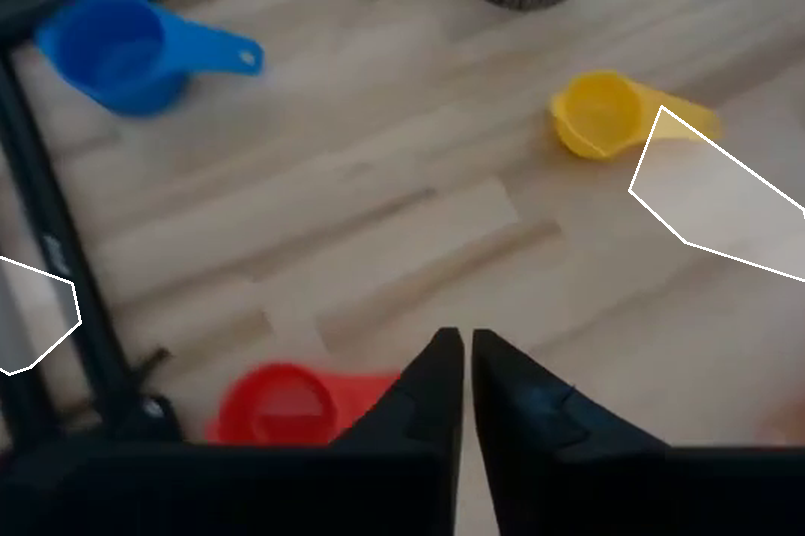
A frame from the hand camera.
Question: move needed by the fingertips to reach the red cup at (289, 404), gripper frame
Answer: 10.5 centimetres to the left, 14.4 centimetres down and 18.4 centimetres forward

